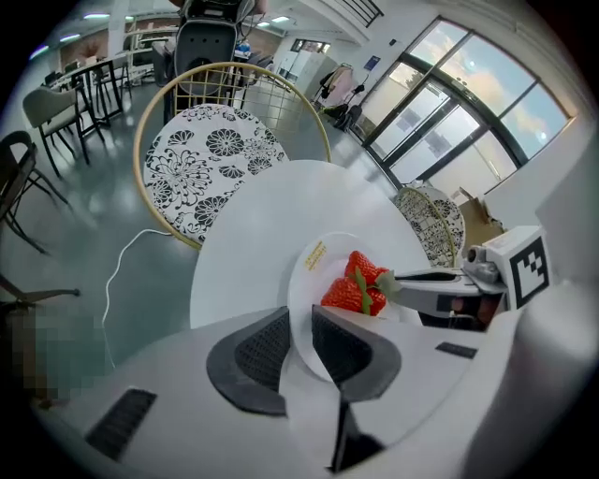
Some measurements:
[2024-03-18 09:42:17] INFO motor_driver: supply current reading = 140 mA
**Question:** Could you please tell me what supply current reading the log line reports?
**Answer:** 140 mA

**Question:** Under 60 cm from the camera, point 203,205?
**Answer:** yes

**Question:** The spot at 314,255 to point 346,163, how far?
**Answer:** 273.5 cm

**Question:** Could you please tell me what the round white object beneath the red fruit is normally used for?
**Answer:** Serving or holding food

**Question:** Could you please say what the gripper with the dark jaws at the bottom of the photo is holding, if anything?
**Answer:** The gripper at the bottom is not holding anything between its jaws.

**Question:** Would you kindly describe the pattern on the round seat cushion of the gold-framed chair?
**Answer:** Black floral pattern on white

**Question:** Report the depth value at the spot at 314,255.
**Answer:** 14.2 cm

